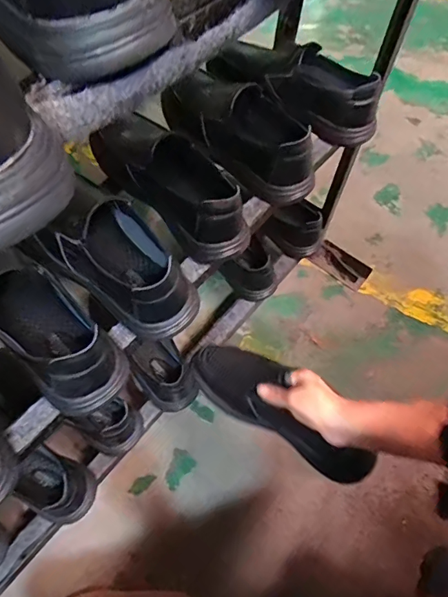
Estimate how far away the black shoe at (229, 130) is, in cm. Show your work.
Edges: (173, 85), (309, 193)
Real span across the line of sight ≈ 23.7 cm
Span in the image = √((309 - 173)² + (193 - 85)²) = 174 px
Focal length ≈ 450 px
Distance = focal length × real span / span in the image = 450 × 23.7 / 174 = 61.3 cm
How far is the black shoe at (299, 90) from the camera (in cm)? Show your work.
Edges: (225, 47), (376, 126)
Real span across the line of sight ≈ 25.7 cm
Span in the image = √((376 - 225)² + (126 - 47)²) = 170 px
Distance = focal length × real span / span in the image = 450 × 25.7 / 170 = 68.0 cm
